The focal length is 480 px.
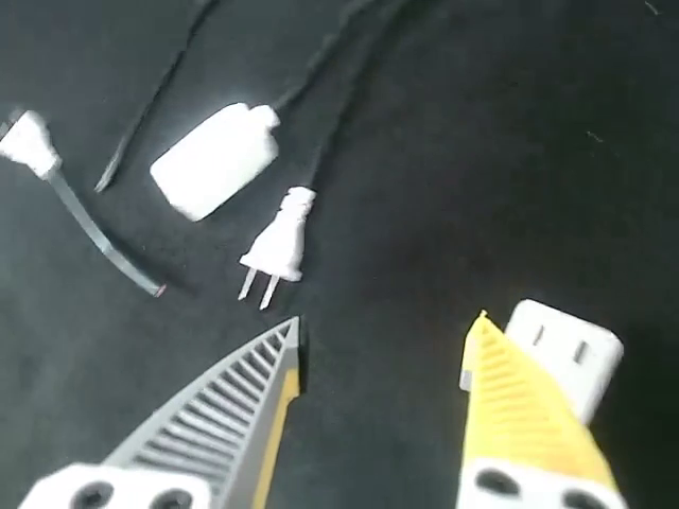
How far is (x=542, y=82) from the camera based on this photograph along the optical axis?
0.608ft

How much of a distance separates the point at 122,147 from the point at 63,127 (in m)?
0.055

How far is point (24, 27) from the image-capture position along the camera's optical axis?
0.331 metres

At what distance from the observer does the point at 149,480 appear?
0.073 metres

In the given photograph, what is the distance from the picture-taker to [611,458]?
14.6cm

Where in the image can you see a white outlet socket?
(564,348)

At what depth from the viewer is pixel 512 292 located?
0.556ft

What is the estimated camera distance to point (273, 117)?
21.7 centimetres

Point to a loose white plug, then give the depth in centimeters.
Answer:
(278, 242), 20.1 centimeters

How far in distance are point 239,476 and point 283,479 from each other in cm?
11.5

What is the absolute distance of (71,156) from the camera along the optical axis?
0.276m

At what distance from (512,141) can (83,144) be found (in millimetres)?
232

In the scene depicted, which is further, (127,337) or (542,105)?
(127,337)

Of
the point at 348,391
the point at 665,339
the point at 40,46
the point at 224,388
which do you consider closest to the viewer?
the point at 224,388

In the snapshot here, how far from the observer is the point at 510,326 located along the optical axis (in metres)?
0.159

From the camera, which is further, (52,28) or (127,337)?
(52,28)

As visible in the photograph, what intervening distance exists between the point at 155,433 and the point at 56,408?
18.6 centimetres

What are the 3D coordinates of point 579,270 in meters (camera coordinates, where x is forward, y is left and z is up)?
(0.163, -0.082, -0.005)

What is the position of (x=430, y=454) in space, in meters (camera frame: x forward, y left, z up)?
(0.166, -0.031, -0.068)
